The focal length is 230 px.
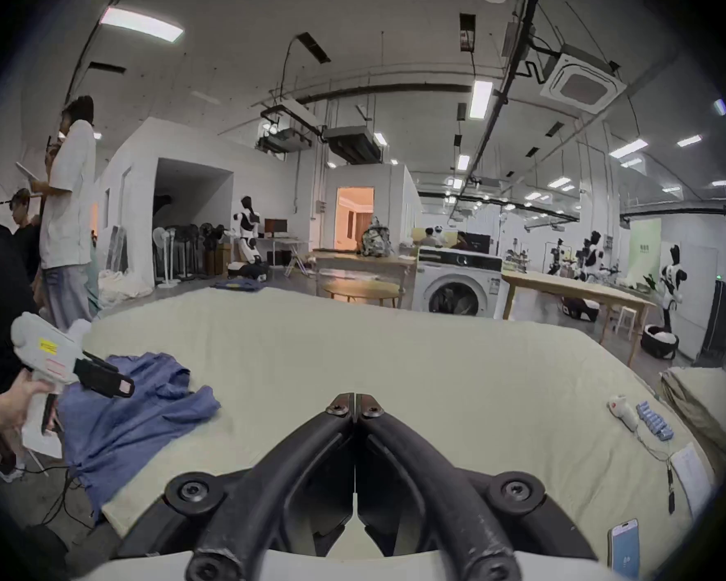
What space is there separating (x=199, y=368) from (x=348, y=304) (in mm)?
757

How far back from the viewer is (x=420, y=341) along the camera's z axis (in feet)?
2.48

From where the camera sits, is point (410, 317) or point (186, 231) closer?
point (410, 317)

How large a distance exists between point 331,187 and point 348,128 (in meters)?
2.13

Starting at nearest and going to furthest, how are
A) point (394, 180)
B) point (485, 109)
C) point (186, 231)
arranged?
1. point (485, 109)
2. point (186, 231)
3. point (394, 180)

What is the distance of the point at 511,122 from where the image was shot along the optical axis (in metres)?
5.15

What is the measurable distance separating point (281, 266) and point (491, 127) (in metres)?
5.99

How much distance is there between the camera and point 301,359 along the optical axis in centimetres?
58.5

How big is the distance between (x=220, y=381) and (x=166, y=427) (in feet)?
0.59

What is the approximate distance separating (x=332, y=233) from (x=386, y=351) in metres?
6.49

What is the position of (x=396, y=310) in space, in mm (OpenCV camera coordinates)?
(159, 94, 1095)

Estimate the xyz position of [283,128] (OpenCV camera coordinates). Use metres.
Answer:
(-2.015, -4.229, 4.921)

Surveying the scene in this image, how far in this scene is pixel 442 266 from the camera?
148.9cm

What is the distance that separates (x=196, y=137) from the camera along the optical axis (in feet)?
10.38

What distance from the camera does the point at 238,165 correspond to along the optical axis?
14.415ft

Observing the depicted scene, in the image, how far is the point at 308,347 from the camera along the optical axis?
2.145 feet

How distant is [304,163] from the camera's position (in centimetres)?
591.9

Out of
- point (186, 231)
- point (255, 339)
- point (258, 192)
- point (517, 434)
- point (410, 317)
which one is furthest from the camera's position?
point (258, 192)

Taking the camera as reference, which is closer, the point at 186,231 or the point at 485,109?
the point at 485,109

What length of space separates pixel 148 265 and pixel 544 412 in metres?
4.76

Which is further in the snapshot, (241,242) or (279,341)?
(241,242)

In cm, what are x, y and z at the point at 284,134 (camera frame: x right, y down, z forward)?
(-189.7, -386.6, 471.4)

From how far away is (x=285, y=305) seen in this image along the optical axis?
1.00 meters
